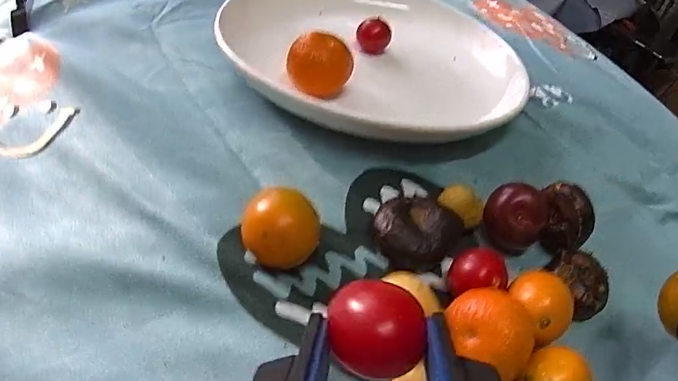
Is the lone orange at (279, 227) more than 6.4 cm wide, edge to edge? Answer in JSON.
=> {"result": false}
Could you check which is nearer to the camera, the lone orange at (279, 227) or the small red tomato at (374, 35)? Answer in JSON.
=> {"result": "lone orange"}
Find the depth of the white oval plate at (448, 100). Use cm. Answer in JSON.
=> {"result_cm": 34.6}
